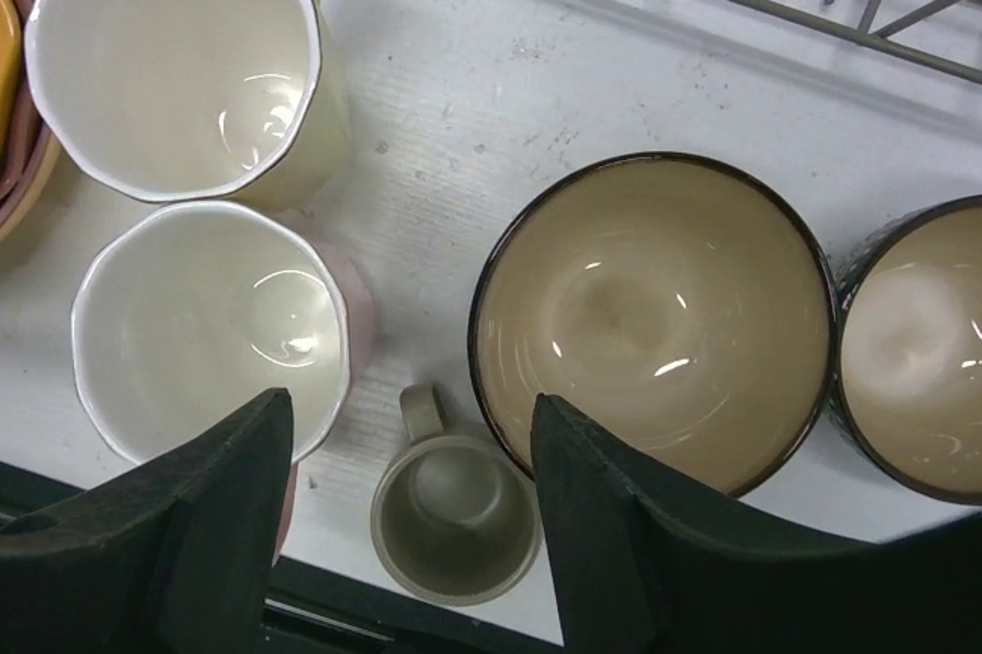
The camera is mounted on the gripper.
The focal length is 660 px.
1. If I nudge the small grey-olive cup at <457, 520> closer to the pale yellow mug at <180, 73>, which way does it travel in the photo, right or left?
Left.
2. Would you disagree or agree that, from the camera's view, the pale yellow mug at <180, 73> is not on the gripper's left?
Disagree.
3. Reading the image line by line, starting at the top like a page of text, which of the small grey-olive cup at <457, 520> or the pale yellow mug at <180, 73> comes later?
The small grey-olive cup.
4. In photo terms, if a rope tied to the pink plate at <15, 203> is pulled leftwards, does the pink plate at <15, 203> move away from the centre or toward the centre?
Away from the centre.
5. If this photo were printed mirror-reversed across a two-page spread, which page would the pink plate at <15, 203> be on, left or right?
Right.
